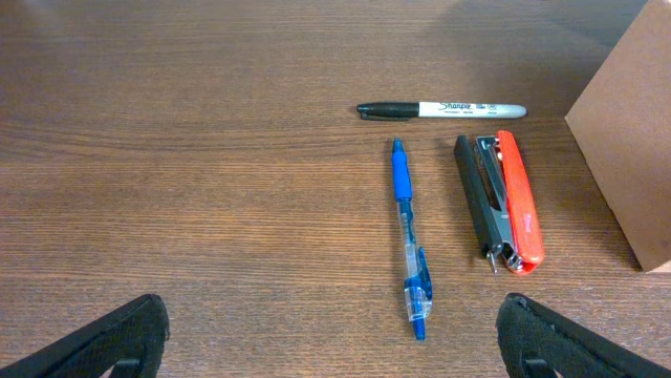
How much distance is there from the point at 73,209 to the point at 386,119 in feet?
0.815

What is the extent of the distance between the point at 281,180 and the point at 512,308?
0.630 ft

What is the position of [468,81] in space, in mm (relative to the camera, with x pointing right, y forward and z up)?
(120, 308, 99)

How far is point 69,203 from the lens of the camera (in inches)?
9.87

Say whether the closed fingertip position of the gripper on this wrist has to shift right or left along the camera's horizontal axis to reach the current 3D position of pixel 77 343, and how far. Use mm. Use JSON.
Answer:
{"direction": "left", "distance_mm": 49}

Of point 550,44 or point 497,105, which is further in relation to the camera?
point 550,44

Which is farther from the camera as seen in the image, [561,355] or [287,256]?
[287,256]

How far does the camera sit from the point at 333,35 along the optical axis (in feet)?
1.173

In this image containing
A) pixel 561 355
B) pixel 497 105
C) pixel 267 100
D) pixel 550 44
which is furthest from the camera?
pixel 550 44

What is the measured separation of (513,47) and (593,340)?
13.39 inches

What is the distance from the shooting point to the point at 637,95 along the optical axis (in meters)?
0.201

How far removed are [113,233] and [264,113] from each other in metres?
0.147

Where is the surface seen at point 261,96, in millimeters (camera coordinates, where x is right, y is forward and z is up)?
(-68, 309, 85)

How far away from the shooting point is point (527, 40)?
34.0cm

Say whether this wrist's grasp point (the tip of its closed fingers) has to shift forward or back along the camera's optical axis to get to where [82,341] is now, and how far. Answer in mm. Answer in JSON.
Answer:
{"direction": "back", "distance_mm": 29}

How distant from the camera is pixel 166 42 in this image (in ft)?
1.192

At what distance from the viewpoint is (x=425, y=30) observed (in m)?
0.356

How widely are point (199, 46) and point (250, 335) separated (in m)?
0.299

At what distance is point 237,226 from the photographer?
9.26 inches

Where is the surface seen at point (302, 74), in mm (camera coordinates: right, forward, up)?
(-32, 324, 110)

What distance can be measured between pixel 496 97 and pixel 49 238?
0.364m

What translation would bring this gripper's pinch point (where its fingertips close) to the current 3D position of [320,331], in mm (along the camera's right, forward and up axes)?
(-8, 100, -47)

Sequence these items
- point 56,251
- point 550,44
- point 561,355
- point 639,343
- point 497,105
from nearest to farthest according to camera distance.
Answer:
1. point 561,355
2. point 639,343
3. point 56,251
4. point 497,105
5. point 550,44

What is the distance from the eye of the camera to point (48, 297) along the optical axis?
0.694 feet

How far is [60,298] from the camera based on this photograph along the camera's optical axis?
0.211m

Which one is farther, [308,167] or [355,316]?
[308,167]

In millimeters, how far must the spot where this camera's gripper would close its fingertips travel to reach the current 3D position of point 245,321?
125
